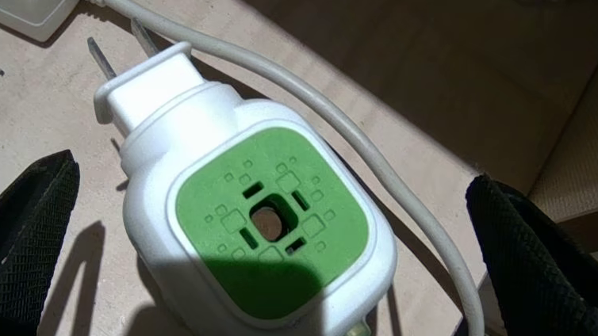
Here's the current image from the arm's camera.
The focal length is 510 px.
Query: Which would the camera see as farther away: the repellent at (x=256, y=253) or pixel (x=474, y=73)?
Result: Pixel (x=474, y=73) is deeper.
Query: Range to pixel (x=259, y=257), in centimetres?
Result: Approximately 10.5 cm.
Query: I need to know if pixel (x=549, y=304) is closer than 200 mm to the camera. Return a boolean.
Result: True
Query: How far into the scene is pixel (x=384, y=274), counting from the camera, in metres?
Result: Estimated at 0.113 m.
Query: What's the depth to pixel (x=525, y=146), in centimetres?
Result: I'd estimate 24.3 cm.
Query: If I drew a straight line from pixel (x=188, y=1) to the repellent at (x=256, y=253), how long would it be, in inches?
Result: About 6.0 in.
